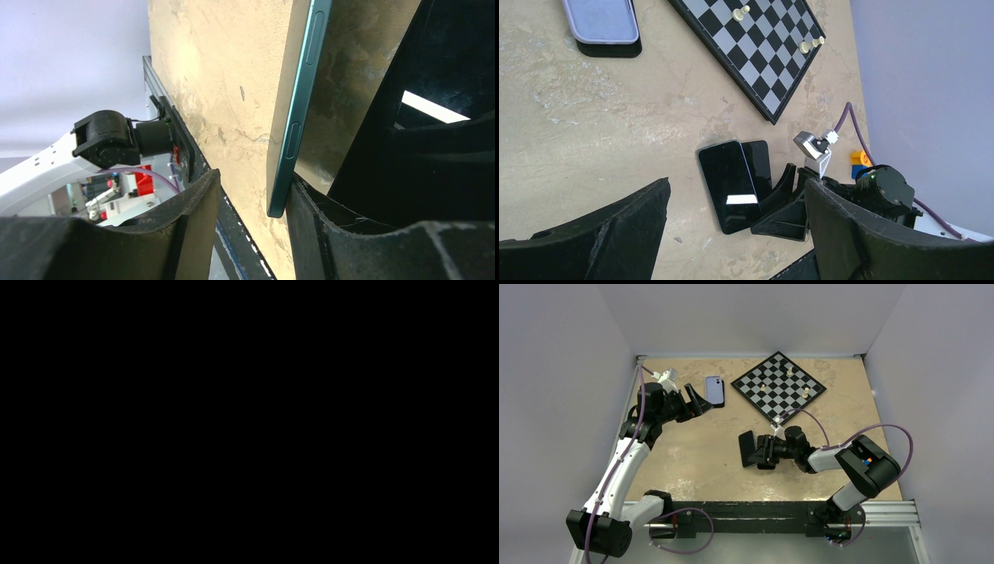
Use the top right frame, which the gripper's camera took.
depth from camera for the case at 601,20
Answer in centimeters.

30.9 cm.

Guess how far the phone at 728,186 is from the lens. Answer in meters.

0.412 m.

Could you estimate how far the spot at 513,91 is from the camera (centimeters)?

26.1 cm.

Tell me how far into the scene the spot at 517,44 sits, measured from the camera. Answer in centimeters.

26.7 cm.

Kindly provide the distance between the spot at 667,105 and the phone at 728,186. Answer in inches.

6.3 in.

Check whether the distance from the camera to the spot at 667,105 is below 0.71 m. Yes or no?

Yes.

